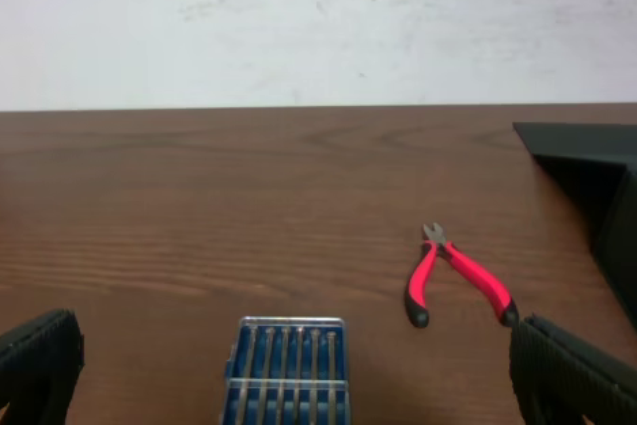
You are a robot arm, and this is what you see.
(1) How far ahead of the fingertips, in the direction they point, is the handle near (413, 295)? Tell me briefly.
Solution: Estimated 16.8 centimeters.
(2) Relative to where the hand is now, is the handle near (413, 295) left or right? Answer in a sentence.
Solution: It's right for the handle near (413, 295).
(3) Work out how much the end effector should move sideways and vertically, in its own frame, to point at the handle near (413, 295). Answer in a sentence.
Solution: Go 8.0 centimeters to the right and 13.2 centimeters down.
